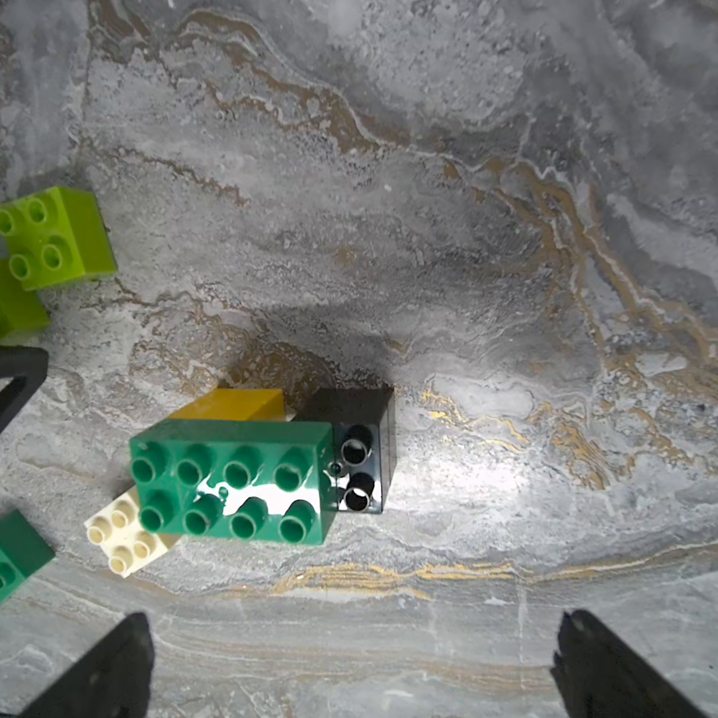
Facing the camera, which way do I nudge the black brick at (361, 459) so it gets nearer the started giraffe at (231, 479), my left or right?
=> right
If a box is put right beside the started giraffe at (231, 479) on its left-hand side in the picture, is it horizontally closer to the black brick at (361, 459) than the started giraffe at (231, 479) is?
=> no
